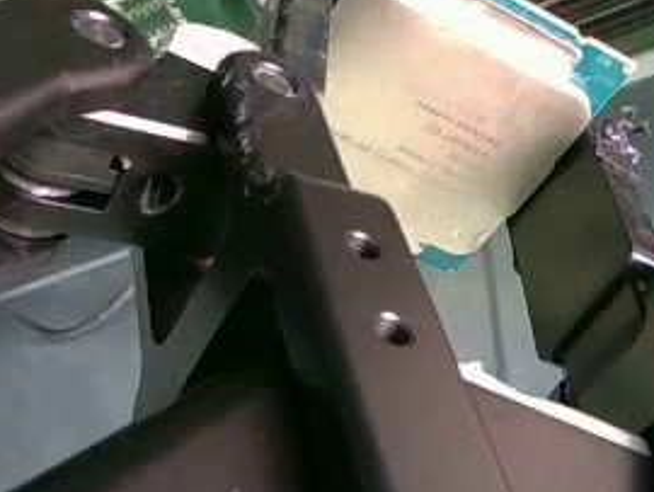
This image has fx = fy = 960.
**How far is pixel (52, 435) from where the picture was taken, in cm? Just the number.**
29.4

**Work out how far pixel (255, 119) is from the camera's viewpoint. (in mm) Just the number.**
104

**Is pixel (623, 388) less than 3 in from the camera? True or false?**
False.

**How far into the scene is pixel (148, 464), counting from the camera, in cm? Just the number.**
6.8

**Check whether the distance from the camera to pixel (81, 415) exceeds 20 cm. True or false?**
True.

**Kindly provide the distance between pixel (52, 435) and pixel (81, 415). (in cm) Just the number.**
1.0

